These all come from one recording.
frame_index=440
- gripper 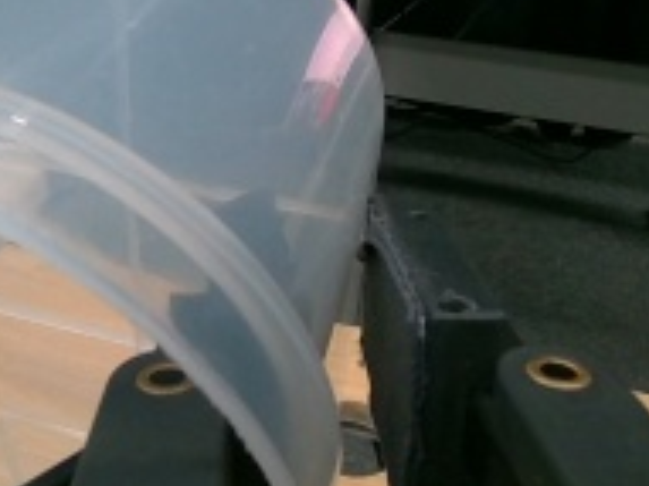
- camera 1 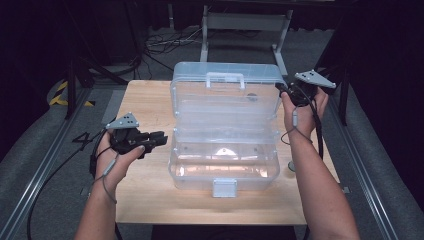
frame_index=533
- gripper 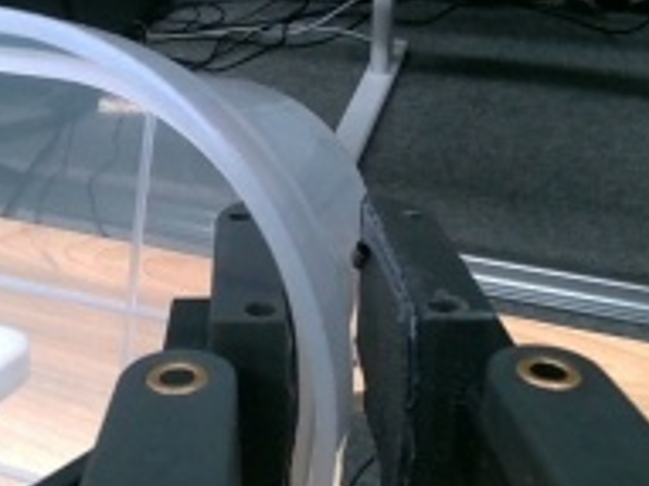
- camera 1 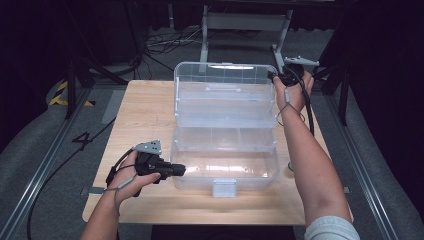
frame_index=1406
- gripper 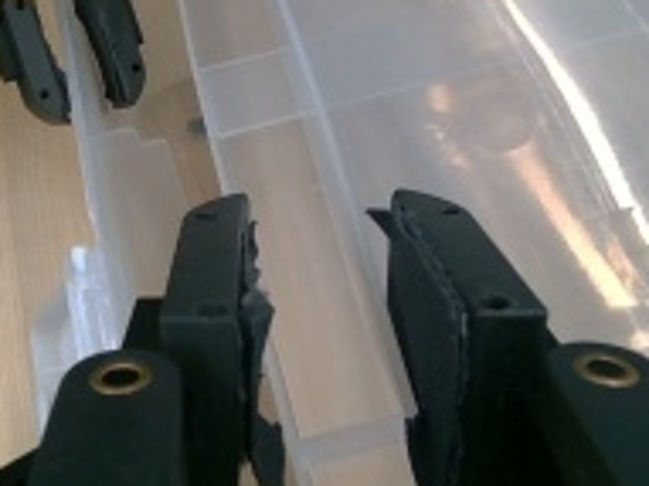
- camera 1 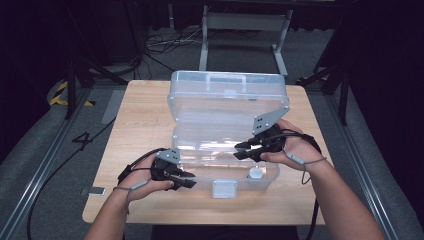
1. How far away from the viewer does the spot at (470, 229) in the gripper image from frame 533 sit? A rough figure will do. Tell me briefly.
Roughly 1.4 meters from the viewpoint.
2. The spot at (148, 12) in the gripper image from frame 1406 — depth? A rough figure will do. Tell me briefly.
Somewhere near 0.3 meters.
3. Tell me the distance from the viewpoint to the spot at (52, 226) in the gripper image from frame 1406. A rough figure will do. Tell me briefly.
About 0.3 meters.
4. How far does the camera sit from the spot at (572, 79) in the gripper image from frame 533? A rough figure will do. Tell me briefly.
Its depth is about 1.7 meters.
